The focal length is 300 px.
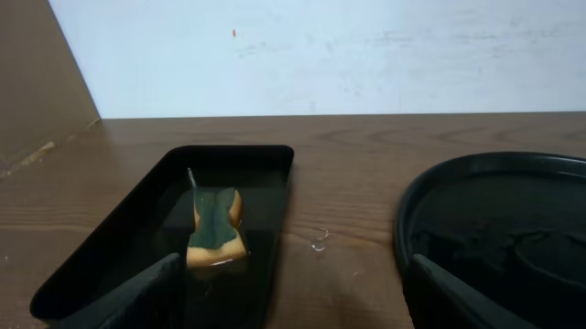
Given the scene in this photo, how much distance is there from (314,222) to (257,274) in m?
0.092

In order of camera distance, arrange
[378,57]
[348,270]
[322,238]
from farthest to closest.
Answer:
1. [378,57]
2. [322,238]
3. [348,270]

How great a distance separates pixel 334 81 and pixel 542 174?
1.157 ft

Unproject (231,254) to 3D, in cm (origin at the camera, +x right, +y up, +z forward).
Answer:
(-6.4, -8.9, 29.3)

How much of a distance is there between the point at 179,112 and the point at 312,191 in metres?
0.395

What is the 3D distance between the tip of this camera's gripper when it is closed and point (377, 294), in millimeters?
202

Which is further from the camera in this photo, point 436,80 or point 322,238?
point 436,80

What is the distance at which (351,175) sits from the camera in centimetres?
42.4

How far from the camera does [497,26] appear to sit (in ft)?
1.610

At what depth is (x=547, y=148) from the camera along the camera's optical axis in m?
0.449

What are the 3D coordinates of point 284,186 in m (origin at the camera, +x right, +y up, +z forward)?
(-0.015, -0.030, 0.408)

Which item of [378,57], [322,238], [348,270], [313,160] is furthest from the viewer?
[378,57]

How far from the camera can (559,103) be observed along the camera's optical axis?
551 mm

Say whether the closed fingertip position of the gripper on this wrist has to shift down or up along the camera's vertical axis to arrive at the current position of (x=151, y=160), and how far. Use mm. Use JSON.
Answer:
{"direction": "up", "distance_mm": 41}

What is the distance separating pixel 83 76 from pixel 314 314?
66.7 cm

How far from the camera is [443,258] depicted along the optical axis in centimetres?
28.9

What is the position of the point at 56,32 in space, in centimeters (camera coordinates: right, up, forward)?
(-45.7, 25.3, 56.2)

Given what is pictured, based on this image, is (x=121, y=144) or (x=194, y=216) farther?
(x=121, y=144)

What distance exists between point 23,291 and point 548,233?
535 mm

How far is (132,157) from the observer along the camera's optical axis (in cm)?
51.5

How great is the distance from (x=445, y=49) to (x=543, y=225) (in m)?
0.333

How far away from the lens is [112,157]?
520 mm

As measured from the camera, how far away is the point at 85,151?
0.548 meters

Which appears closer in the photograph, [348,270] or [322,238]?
[348,270]

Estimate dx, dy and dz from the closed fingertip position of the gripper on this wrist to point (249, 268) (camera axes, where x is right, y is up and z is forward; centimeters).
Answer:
(-4.5, -7.0, 20.2)

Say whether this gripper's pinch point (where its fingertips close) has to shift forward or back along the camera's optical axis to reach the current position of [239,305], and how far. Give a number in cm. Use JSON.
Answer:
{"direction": "forward", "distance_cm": 16.8}

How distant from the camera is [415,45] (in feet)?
1.695
